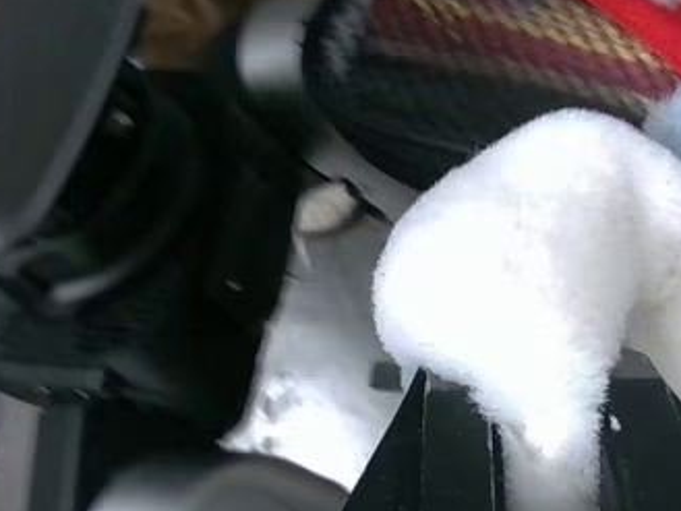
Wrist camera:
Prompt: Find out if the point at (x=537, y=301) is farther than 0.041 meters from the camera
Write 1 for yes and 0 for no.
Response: 1

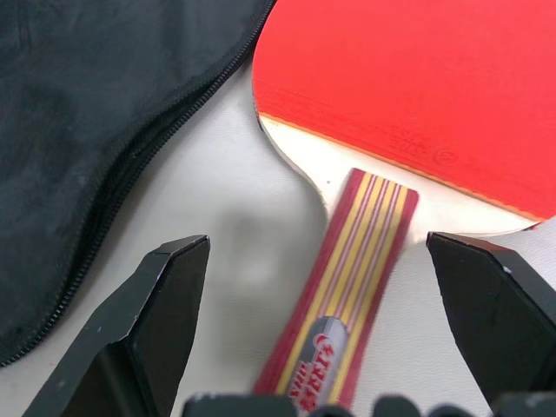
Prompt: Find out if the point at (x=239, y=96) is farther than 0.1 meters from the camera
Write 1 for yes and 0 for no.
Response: 1

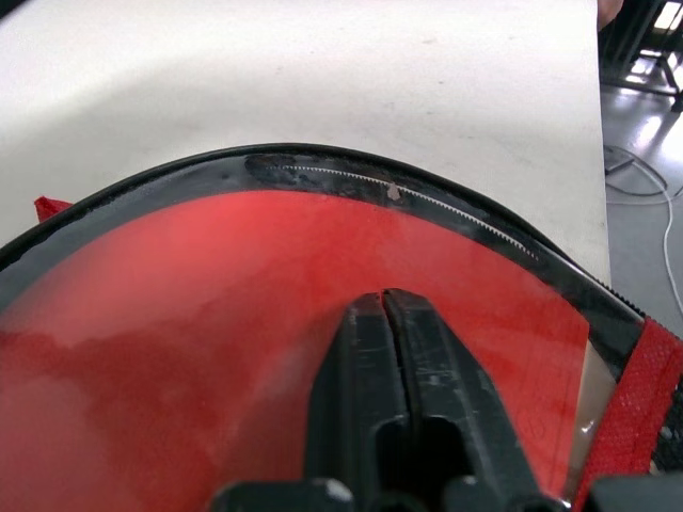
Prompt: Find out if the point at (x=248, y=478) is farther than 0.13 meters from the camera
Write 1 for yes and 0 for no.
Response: 0

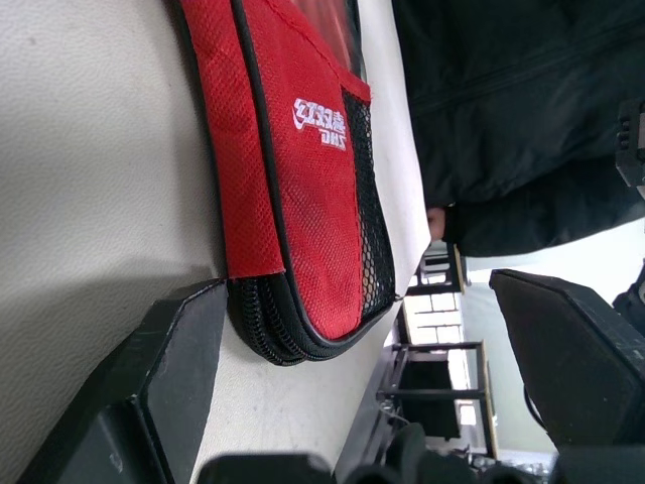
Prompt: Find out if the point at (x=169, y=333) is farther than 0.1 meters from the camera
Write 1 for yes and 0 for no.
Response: 0

